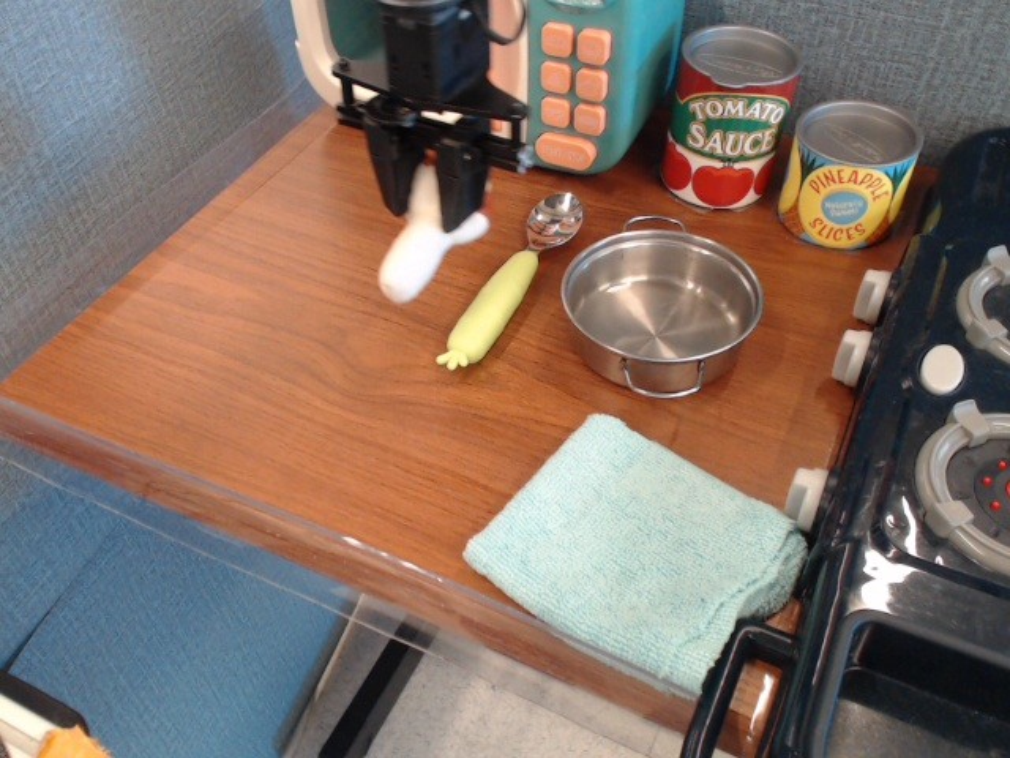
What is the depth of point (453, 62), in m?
0.418
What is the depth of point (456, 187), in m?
0.439
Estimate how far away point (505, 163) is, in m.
0.428
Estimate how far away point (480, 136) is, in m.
0.431
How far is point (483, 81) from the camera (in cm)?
43.5
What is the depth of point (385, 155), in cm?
45.0
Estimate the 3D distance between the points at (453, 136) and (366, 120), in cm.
4.5
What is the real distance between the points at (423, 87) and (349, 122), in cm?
5.9
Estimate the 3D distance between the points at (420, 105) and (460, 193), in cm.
4.3
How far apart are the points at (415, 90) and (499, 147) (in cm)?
4.4
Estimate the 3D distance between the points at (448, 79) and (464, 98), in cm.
1.1
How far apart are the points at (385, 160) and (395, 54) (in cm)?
5.3
